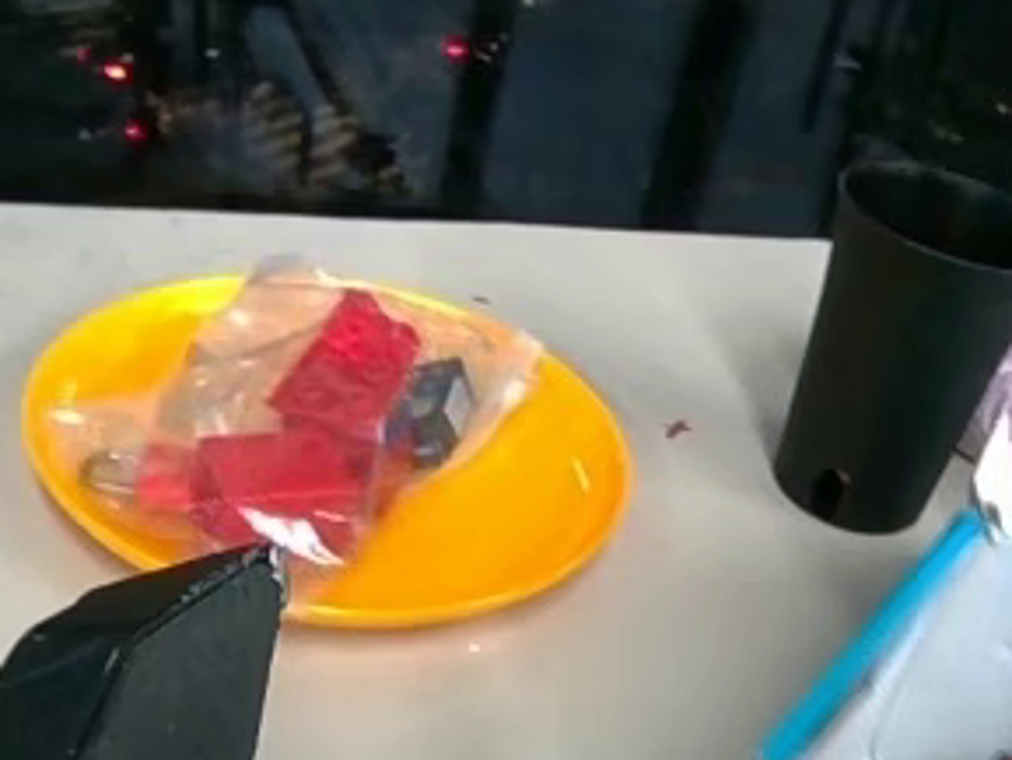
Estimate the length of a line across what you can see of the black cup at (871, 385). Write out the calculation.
Real span ≈ 12.4 cm
Edge pixels: (809, 512), (973, 183)
Span in pixels = √((973 − 809)² + (512 − 183)²) = 368 px
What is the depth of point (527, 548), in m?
0.41
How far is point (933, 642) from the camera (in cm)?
33.6
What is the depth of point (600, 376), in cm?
52.1
